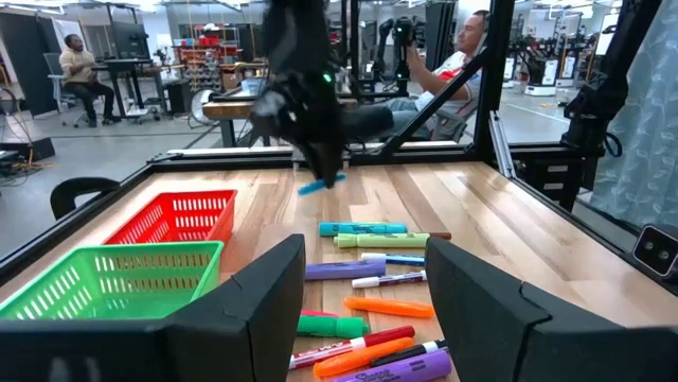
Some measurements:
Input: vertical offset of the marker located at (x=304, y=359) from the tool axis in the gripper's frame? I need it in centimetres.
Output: Shift 16.7 cm down.
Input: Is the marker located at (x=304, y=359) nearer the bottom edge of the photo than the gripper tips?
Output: Yes.
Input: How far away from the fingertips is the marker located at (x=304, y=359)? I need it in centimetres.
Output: My estimate: 21.0 cm.
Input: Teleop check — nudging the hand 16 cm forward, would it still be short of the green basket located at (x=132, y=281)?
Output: yes
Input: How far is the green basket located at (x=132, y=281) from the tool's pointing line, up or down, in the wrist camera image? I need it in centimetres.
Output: Nudge it 15.2 cm down.
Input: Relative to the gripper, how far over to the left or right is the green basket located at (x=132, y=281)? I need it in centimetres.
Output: 22.9 cm left, roughly.
